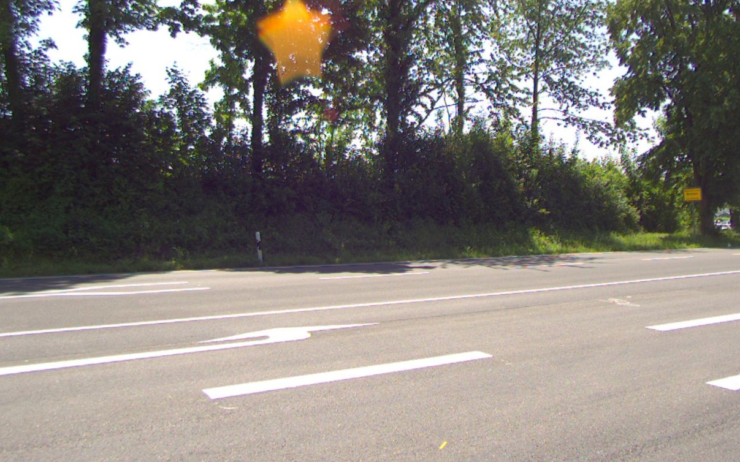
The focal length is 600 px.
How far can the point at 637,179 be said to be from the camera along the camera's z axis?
4157 centimetres

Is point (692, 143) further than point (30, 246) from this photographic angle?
Yes

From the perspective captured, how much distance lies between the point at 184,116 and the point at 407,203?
9811 mm

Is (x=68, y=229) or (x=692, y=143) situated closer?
(x=68, y=229)

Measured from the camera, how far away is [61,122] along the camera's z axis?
19111mm

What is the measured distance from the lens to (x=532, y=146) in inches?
1229

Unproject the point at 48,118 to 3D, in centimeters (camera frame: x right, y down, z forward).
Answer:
(-968, -324, 1756)

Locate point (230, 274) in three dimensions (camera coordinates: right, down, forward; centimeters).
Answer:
(-292, 87, 1249)

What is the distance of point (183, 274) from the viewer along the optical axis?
1259 centimetres

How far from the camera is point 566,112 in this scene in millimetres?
32454

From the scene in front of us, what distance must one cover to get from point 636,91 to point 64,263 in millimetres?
31155

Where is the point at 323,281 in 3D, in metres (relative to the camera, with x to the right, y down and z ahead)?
(-0.90, 0.91, 11.46)

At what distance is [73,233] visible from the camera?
16439 millimetres

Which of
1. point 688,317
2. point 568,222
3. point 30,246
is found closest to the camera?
point 688,317

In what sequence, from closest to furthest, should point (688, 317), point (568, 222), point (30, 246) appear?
1. point (688, 317)
2. point (30, 246)
3. point (568, 222)

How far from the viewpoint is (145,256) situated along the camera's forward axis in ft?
49.7

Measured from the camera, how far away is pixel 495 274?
44.1 ft

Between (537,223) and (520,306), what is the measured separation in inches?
853

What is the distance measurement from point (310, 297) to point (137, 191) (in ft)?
37.8

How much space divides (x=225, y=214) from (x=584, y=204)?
21.2 metres

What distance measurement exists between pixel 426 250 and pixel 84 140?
37.3 feet

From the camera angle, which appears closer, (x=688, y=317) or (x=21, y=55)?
(x=688, y=317)

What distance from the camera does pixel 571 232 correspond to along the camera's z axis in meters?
30.3
